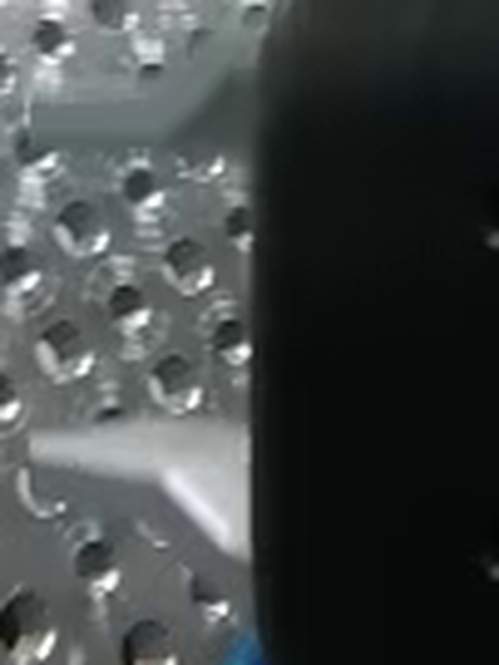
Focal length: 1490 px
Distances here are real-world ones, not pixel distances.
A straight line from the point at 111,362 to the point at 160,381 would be 0.4 inches long.
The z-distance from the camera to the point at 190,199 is 9.6 inches.
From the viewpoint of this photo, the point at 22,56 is 9.1 inches away.
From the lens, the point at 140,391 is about 9.0 inches away.
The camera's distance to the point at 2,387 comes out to 8.5 inches.
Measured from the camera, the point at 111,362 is 9.0 inches away.
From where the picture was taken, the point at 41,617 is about 8.4 inches away.
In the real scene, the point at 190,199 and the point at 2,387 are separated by 1.9 inches, point to point.
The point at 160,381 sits 9.2 inches from the camera.
